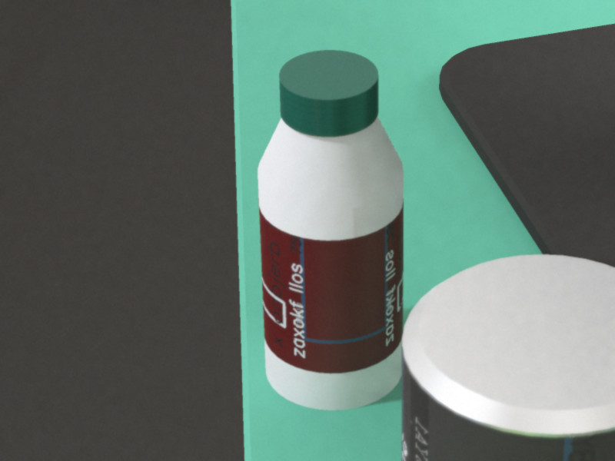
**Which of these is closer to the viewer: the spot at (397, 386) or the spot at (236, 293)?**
the spot at (397, 386)

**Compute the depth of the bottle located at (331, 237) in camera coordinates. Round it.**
about 67 cm

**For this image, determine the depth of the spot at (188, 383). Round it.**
about 201 cm

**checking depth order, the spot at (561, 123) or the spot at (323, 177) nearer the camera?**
the spot at (323, 177)

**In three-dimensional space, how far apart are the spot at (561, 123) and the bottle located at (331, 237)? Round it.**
about 19 cm

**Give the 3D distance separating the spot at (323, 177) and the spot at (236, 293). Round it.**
about 147 cm

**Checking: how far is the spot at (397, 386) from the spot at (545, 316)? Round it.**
about 16 cm

